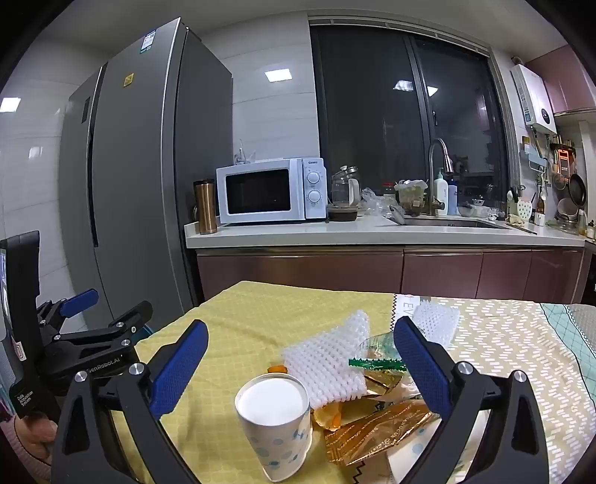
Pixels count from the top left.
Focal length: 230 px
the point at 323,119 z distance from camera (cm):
113
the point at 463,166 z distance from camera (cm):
116
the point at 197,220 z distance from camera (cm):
81
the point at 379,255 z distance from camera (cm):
69
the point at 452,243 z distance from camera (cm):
64
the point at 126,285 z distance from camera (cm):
74
